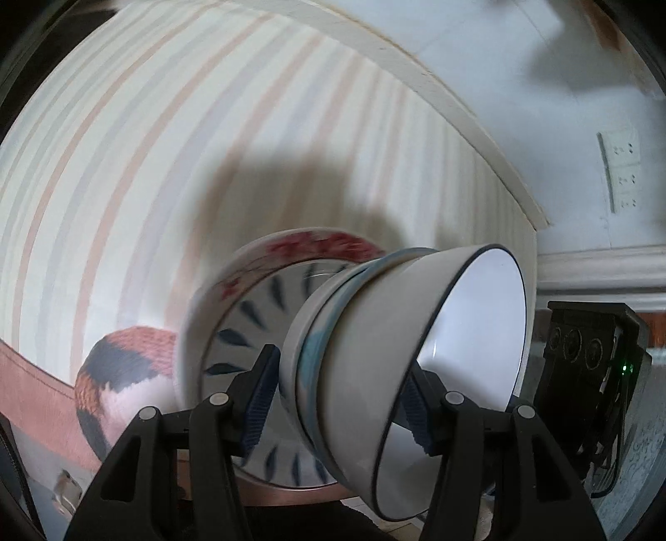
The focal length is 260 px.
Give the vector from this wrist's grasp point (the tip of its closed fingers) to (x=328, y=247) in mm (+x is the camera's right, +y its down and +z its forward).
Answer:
(-5, -58, 35)

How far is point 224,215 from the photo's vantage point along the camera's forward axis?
6.54 inches

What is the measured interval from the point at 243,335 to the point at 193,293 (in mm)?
49

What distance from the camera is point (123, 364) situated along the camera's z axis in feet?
0.410

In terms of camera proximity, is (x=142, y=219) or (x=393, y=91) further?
(x=393, y=91)

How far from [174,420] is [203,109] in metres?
0.215

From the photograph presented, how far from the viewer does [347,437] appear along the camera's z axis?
0.069 m

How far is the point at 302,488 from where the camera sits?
14.7 centimetres

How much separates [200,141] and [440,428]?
22.5 cm

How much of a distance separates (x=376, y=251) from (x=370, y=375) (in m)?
0.122

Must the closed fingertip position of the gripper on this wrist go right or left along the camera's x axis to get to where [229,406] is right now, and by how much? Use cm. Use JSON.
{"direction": "left", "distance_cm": 3.5}

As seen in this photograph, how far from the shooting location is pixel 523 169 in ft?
1.183

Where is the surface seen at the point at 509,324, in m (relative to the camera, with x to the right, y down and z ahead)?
(0.098, 0.024, 0.119)

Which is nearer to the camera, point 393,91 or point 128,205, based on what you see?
point 128,205

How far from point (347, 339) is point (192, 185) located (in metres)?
0.155

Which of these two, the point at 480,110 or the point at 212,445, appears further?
the point at 480,110

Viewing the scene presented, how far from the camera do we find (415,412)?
8.4 centimetres

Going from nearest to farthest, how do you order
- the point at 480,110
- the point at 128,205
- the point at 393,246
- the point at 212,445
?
1. the point at 212,445
2. the point at 128,205
3. the point at 393,246
4. the point at 480,110

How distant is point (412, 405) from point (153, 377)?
166 mm

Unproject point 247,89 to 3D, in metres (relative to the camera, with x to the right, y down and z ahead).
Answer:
(-0.079, -0.172, 0.168)

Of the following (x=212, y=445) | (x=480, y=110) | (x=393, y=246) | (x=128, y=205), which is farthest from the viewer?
(x=480, y=110)

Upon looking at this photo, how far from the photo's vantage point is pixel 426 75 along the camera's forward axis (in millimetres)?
249

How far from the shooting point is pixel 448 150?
0.988ft

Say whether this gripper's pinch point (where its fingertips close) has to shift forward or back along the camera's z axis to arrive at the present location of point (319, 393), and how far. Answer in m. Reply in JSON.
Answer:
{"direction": "back", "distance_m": 0.047}

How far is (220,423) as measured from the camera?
0.216 feet

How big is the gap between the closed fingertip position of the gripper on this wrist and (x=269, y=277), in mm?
59

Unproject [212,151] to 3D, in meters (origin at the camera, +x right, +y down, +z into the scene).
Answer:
(-0.094, -0.100, 0.159)
